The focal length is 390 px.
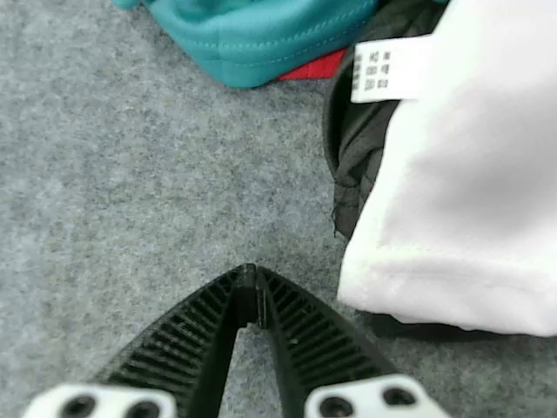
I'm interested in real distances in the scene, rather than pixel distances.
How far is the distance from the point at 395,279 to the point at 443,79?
1.90 inches

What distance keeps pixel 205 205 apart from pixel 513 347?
11.4 centimetres

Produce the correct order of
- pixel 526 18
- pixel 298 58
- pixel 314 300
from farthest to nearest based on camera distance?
pixel 298 58 > pixel 314 300 > pixel 526 18

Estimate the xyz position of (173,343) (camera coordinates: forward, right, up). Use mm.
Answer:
(89, -21, -31)

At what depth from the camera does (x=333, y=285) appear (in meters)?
0.134

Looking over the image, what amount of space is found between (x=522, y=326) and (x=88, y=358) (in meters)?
0.129

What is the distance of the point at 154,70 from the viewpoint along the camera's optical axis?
0.467ft

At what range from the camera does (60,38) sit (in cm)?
14.4

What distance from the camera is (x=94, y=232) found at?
0.448ft

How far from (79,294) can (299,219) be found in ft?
0.259

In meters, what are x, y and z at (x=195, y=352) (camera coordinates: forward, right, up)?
(0.086, -0.016, -0.032)

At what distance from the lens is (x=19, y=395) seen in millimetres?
131

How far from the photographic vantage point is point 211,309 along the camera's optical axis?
0.333 feet

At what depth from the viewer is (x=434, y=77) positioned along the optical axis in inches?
3.43

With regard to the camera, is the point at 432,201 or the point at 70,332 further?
the point at 70,332

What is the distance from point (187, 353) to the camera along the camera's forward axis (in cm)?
8.6

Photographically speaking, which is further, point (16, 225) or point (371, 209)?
point (16, 225)

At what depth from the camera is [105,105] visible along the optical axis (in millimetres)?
141

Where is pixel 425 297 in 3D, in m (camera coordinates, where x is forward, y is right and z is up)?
(0.101, 0.040, -0.024)

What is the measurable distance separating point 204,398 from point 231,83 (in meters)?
0.099

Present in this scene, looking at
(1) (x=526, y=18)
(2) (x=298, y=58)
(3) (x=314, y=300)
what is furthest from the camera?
(2) (x=298, y=58)

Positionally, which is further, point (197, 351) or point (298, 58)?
point (298, 58)

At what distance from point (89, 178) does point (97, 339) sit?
0.054 meters
